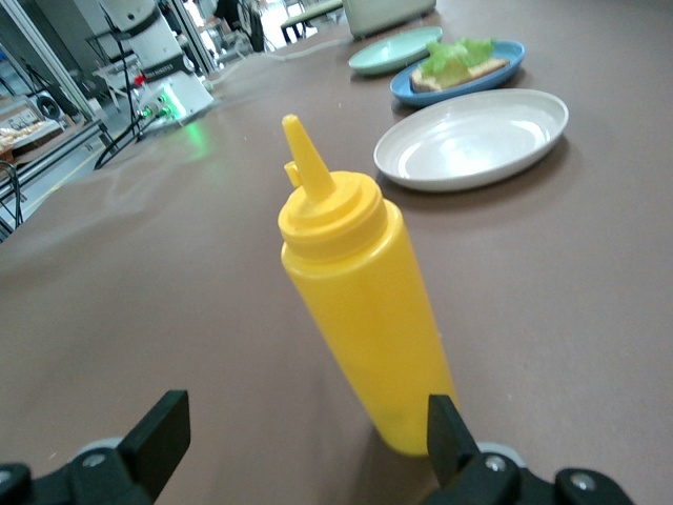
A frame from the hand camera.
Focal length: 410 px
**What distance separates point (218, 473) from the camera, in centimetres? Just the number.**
24.1

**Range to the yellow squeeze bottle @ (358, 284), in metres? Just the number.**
0.132

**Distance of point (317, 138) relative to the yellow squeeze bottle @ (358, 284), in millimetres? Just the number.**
542

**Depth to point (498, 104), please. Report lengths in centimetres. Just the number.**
48.4

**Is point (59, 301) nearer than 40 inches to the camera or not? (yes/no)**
yes

